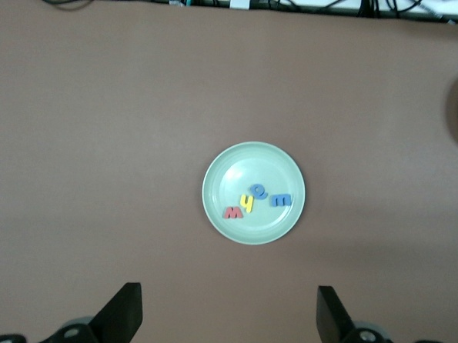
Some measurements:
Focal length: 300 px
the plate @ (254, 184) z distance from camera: 24 inches
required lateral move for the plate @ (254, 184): right
